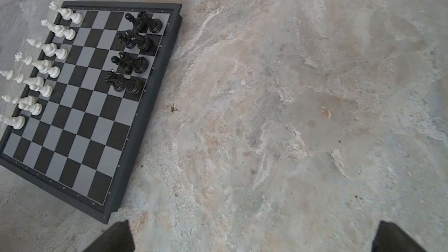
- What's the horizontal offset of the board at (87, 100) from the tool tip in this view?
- left 0.217 m
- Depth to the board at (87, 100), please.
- 0.350 m
